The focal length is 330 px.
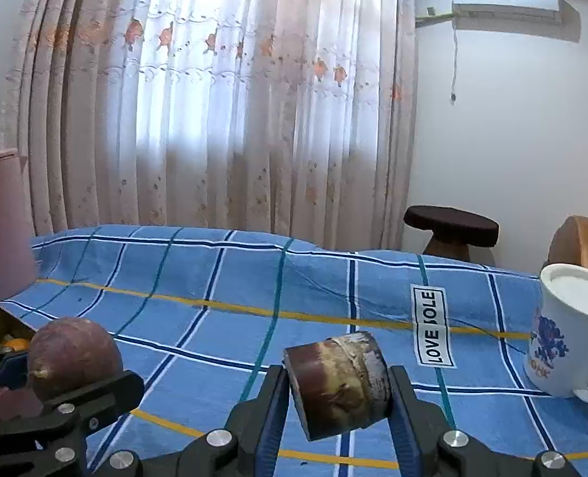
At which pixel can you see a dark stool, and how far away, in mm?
(451, 228), 1767 mm

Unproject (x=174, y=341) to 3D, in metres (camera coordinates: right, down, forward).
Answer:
(-0.114, 0.092, 0.287)

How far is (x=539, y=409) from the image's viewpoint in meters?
0.19

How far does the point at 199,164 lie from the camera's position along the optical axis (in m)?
1.27

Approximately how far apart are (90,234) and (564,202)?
247.9 cm

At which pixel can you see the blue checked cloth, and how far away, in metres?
[222, 295], 0.349 metres

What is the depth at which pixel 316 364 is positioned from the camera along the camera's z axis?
0.10 meters

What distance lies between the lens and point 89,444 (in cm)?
16.0

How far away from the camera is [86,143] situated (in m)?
0.91

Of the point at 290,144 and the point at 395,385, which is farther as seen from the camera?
the point at 290,144

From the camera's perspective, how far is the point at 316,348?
0.10m

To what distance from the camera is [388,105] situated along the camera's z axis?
2.04m

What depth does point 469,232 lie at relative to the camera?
5.659 ft

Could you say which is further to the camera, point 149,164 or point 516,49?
point 516,49

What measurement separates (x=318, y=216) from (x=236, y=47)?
98.4cm

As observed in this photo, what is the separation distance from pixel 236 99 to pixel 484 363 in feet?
4.46

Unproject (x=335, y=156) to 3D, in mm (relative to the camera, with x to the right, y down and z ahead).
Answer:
(226, -469, 1835)

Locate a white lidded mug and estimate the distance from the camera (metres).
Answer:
(574, 333), 0.178 metres

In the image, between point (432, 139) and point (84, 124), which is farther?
point (432, 139)

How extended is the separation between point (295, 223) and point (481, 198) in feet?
4.59
